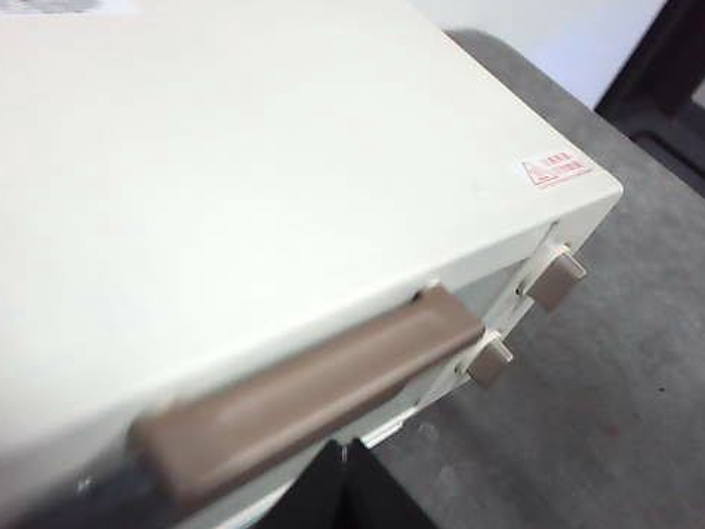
[request] How far is the surface at (696, 307) located from the handle near (304, 402)?
(1) 0.617 metres
(2) 0.352 metres
[reply] (1)
[request] What's the distance to the surface at (696, 307) from the camera position?
(1) 3.136 metres
(2) 0.700 metres
(3) 1.482 metres
(4) 6.636 metres
[reply] (2)
[request] Estimate the distance from the camera to the handle near (304, 402).
(1) 0.138 metres
(2) 0.207 metres
[reply] (2)
[request] Estimate how far the surface at (655, 343) lies from the surface at (86, 454) in the physical scene.
(1) 0.269 metres
(2) 0.127 metres
(3) 0.571 metres
(4) 0.060 metres
[reply] (3)
